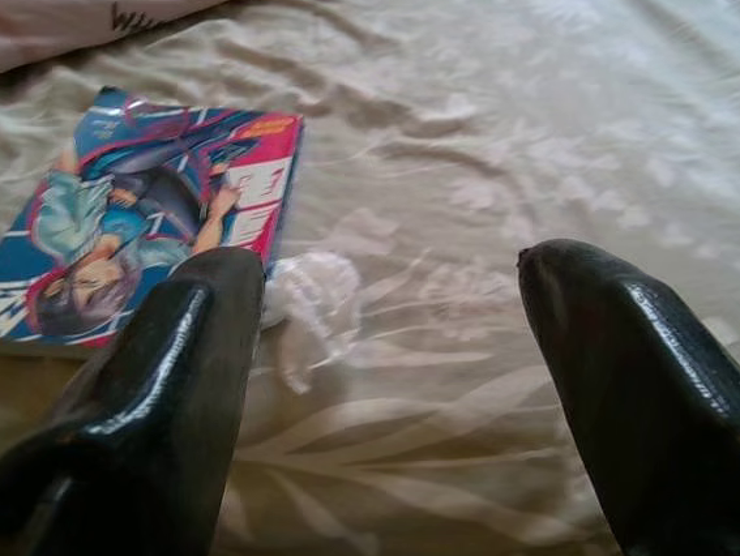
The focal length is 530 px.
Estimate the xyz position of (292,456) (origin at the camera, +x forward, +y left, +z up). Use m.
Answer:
(0.274, 0.040, -0.093)

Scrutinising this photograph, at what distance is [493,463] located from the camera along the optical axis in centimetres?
27.4

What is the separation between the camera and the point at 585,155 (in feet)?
1.375

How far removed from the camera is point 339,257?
306 millimetres

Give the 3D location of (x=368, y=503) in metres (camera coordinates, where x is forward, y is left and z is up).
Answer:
(0.271, 0.001, -0.116)

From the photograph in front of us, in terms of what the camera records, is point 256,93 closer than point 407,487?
No

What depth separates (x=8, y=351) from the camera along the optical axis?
0.908 ft

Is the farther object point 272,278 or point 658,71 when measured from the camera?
point 658,71

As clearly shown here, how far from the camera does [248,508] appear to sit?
0.273 metres

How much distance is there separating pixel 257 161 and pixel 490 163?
0.176 m

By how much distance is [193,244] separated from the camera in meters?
0.317

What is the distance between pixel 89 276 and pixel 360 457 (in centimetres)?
18.2

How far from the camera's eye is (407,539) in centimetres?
26.9

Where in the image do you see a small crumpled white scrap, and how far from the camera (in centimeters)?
(311,302), 29.1 centimeters

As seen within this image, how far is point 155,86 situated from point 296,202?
17.9cm

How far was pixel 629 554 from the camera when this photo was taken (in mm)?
70

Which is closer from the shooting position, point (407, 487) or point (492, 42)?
point (407, 487)

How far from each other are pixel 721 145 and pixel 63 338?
51.2 centimetres
